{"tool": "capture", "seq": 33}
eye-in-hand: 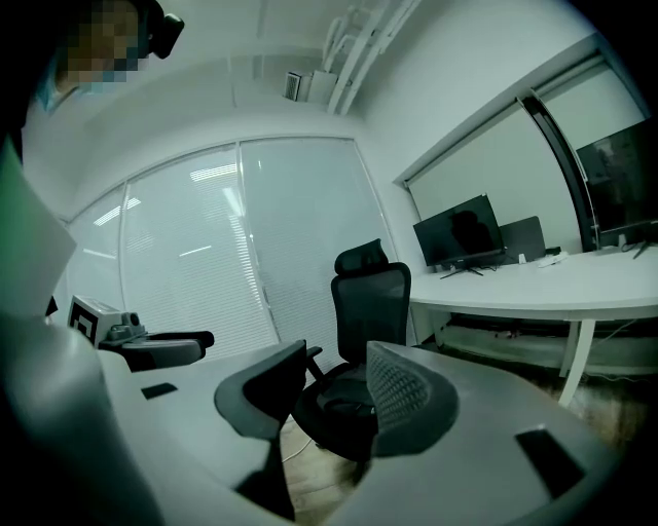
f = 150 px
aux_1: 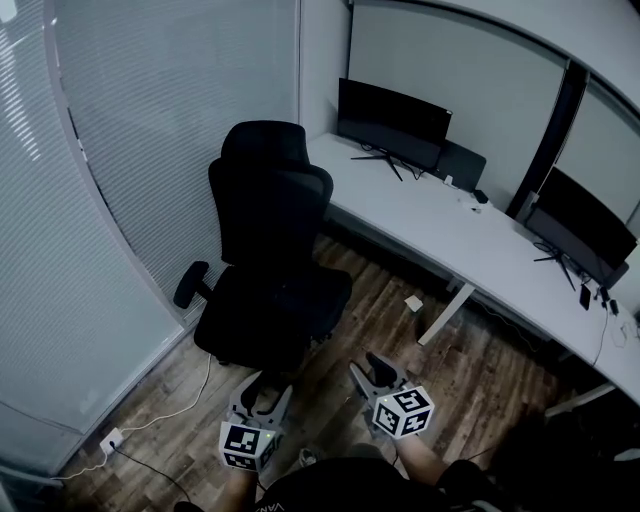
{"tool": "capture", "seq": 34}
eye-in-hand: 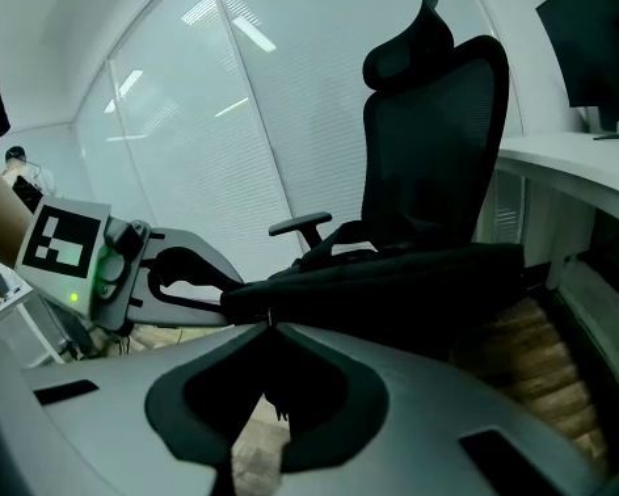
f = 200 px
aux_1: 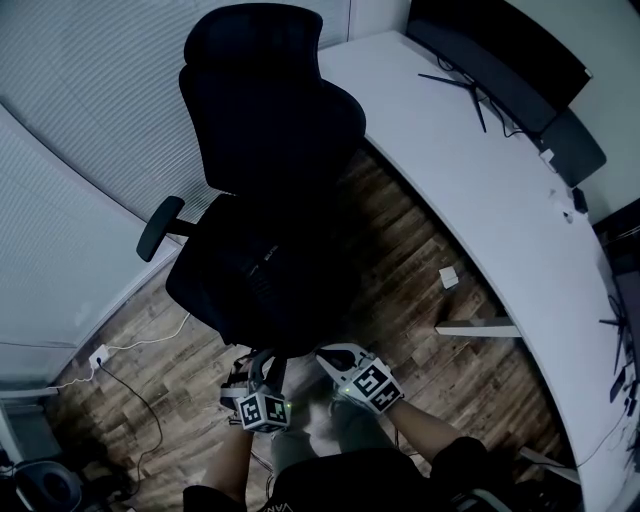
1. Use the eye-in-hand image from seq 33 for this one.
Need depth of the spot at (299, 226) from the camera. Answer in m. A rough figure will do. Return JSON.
{"result_m": 1.2}
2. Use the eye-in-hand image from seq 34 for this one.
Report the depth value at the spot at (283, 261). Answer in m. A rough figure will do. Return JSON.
{"result_m": 1.2}
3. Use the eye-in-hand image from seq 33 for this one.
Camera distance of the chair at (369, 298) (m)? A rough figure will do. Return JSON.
{"result_m": 0.9}
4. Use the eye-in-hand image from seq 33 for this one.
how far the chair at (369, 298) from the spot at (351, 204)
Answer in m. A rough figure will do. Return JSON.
{"result_m": 0.9}
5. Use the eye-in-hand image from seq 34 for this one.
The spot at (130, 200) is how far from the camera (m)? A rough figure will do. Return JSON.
{"result_m": 1.3}
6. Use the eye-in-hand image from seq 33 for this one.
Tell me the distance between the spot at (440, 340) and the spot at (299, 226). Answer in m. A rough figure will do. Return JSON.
{"result_m": 1.8}
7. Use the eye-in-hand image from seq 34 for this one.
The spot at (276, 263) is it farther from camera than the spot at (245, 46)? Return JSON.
{"result": true}
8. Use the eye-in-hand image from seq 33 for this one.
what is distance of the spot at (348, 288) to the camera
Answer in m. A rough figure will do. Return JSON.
{"result_m": 1.0}
